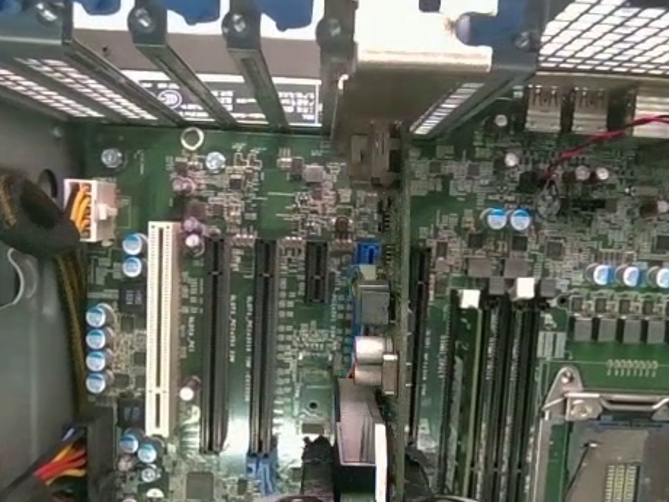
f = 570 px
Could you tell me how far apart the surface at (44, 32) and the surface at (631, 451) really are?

Around 25.9 centimeters

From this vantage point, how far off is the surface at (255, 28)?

Around 12.5 centimeters

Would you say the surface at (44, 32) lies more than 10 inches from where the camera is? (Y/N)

N

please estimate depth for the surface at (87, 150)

Around 23.3 centimeters

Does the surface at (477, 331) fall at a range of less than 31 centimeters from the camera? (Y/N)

Y

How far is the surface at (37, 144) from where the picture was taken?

Around 20.8 centimeters

